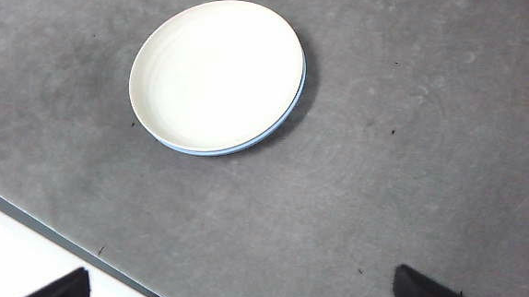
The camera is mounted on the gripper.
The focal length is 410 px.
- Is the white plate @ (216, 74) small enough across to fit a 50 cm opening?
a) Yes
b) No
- a
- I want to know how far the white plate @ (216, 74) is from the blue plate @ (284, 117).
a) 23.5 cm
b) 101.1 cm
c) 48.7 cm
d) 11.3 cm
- d
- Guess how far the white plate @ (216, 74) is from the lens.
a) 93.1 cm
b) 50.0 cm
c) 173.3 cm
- b
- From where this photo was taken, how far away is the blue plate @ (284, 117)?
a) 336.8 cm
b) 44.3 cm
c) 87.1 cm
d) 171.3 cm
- b
